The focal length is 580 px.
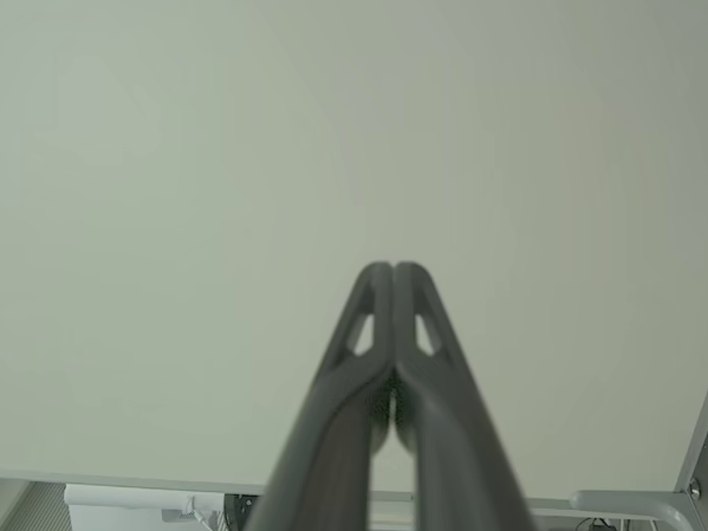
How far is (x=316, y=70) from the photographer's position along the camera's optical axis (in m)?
0.651

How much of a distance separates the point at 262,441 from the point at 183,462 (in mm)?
150

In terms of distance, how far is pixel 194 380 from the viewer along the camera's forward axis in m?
0.896

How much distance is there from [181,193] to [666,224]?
0.612 meters

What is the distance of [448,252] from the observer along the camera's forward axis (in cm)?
74.9

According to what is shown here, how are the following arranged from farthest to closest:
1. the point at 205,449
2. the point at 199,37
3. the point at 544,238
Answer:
the point at 205,449, the point at 544,238, the point at 199,37

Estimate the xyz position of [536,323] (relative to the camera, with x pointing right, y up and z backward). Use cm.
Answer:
(25.2, -8.1, -79.1)

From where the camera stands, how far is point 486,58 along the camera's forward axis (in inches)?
24.62

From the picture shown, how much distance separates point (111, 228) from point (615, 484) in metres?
0.868

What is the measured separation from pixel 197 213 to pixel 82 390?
0.382 meters

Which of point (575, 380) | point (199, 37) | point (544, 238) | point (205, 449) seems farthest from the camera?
point (205, 449)

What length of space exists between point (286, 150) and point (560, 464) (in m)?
0.658

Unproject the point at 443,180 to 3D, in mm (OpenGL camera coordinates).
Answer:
(109, 104, -701)

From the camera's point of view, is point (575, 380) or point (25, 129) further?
point (575, 380)

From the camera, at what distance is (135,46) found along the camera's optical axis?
65.6cm

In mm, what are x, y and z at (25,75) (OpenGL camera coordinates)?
(-378, 219, -681)

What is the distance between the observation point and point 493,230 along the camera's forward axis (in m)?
0.727

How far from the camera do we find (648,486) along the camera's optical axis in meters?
0.929

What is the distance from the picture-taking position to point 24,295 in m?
0.843

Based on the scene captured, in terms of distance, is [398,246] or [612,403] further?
[612,403]

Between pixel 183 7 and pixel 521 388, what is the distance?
2.202 ft

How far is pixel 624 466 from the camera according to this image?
35.90 inches

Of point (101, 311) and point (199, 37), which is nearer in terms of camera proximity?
point (199, 37)
